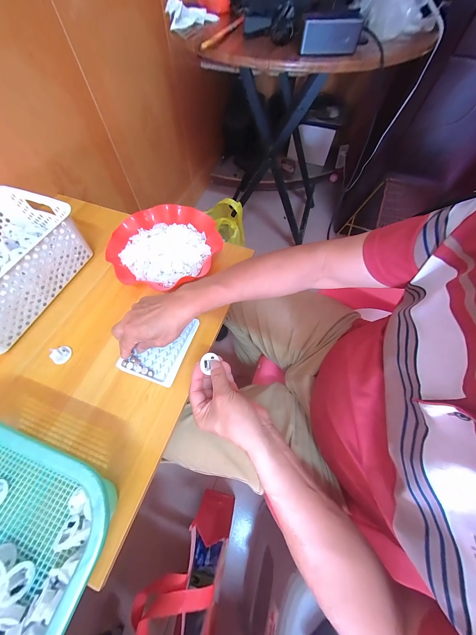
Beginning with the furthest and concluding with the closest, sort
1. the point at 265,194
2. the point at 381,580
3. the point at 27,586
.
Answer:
the point at 265,194 > the point at 27,586 > the point at 381,580

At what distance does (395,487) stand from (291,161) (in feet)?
5.71

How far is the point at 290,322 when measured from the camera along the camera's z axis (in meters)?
0.50

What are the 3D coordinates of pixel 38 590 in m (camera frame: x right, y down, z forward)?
(-0.236, 0.324, 0.248)

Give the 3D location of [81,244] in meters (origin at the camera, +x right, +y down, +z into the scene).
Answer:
(-0.338, -0.158, 0.458)

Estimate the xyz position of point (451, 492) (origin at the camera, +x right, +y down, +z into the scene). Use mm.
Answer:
(180, 148, 182)

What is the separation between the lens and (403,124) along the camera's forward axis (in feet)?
2.75

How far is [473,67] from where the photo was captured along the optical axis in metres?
0.67

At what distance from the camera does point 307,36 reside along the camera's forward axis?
1.550 ft

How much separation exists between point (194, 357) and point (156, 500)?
62.0 centimetres

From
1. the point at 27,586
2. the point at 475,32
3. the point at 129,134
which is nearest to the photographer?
the point at 27,586

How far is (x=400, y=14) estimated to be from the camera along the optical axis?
1.752 feet

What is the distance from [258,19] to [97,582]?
111.7 cm

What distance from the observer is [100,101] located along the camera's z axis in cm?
77.7

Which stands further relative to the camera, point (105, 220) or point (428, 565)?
point (105, 220)

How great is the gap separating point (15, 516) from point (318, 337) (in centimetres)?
57.3

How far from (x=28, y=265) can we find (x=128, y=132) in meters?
0.86

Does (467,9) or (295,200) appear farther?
(295,200)

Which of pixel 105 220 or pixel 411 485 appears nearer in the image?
pixel 411 485

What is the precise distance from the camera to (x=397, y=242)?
0.847 ft

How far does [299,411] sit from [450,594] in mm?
261

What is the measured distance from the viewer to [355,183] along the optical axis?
41.24 inches

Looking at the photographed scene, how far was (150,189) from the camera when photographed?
109.1cm
